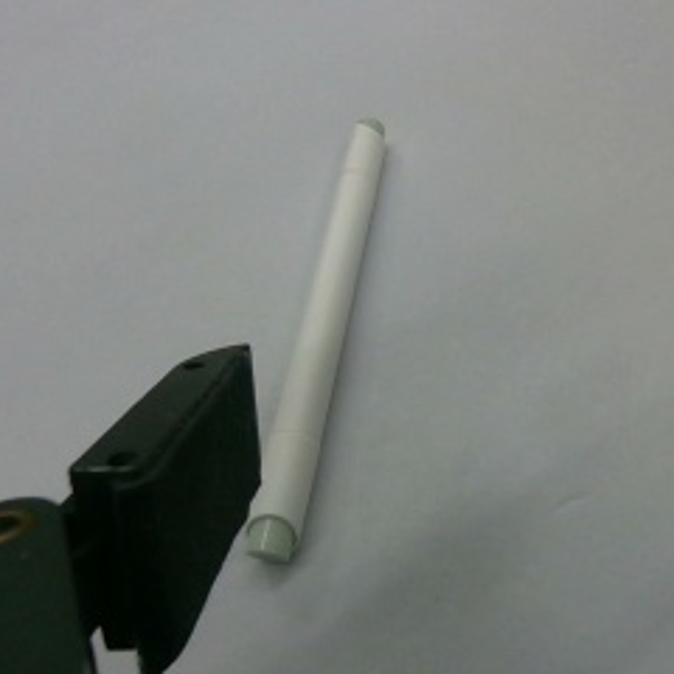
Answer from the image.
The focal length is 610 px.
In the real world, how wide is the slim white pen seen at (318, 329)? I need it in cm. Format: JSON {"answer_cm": 1.3}
